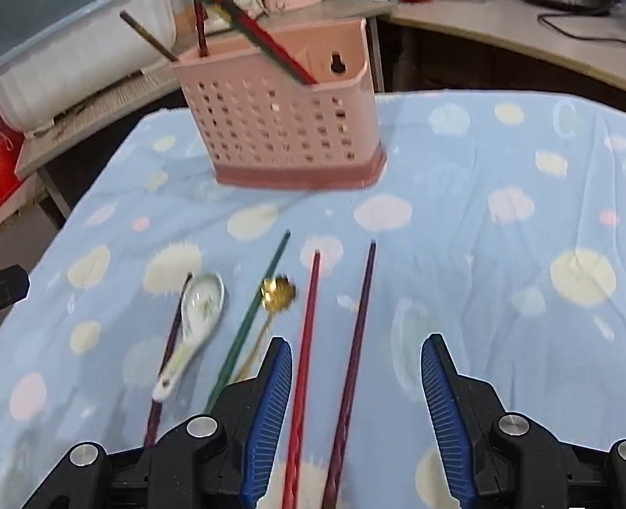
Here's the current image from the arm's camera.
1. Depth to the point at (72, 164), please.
63.3 centimeters
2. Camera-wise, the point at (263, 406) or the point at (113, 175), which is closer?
the point at (263, 406)
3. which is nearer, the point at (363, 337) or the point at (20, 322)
the point at (363, 337)
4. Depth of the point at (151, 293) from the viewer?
34.3 centimeters
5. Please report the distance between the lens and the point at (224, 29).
80.6 centimeters
